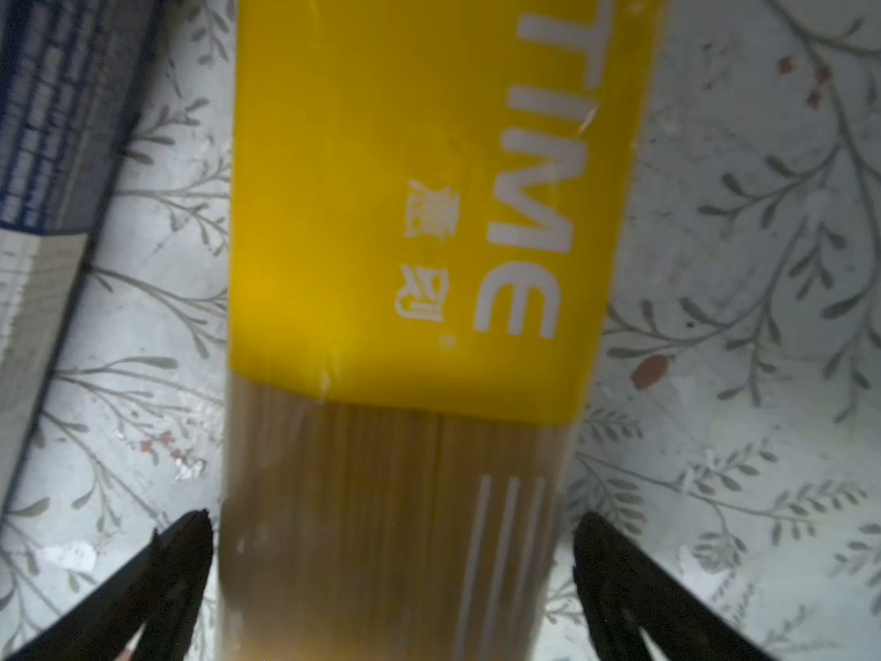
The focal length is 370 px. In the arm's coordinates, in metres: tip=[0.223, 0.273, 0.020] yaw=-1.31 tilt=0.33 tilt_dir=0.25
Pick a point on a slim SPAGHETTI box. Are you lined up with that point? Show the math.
Slim SPAGHETTI box: at (10, 79)
Spot straight below the gripper: (388, 505)
Error right in the image ~ -0.060 m
Error up in the image ~ 0.092 m
Image right, in the arm's axes = (cos(yaw), sin(yaw)) = (cos(-1.31), sin(-1.31)) = (0.258, -0.966)
Image up, in the arm's axes = (-sin(yaw), cos(yaw)) = (0.966, 0.258)
Move = error right * image right + error up * image up = -0.060 * (0.258, -0.966) + 0.092 * (0.966, 0.258) = (0.073, 0.082) m
New position = tip + move = (0.223, 0.273) + (0.073, 0.082) = (0.296, 0.355) m
Length of the move = sqrt(0.073**2 + 0.082**2) = 0.110 m
Lined up (within 0.02 m)? 0.110 >= 0.02, so no
